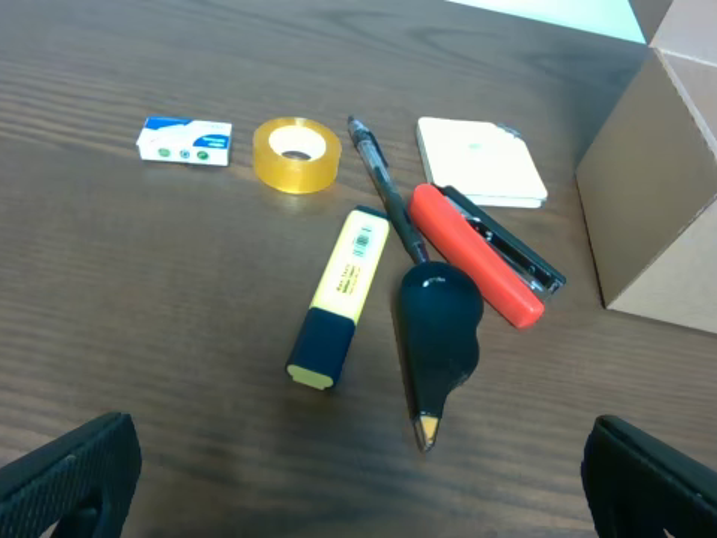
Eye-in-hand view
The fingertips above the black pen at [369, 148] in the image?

no

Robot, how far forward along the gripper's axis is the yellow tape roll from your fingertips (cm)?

~24.4 centimetres

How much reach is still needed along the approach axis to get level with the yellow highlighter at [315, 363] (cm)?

~10.4 centimetres

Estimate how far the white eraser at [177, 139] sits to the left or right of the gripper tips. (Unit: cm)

10.9 centimetres to the left

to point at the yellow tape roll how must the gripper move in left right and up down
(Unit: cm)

3.9 centimetres to the left, 0.7 centimetres up

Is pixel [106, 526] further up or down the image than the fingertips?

down

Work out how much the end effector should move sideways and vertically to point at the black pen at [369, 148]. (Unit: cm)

0.8 centimetres to the right, 0.1 centimetres up

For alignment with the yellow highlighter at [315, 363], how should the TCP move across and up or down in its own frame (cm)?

1.8 centimetres to the left, 6.0 centimetres down

